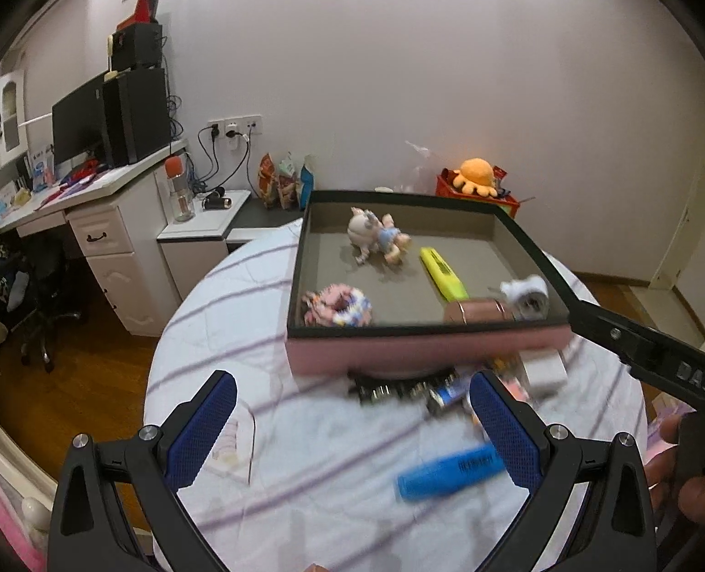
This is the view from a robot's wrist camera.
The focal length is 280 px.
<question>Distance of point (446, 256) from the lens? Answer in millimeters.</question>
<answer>Roughly 357 millimeters.</answer>
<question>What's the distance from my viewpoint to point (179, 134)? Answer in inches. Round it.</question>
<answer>Roughly 38 inches.</answer>
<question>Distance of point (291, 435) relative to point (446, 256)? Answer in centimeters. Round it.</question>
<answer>Roughly 29 centimeters.</answer>
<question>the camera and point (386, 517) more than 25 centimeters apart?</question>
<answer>No.</answer>
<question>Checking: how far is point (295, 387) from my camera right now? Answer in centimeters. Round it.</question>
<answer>Roughly 21 centimeters.</answer>
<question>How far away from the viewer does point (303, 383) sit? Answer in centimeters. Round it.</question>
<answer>Roughly 21 centimeters.</answer>
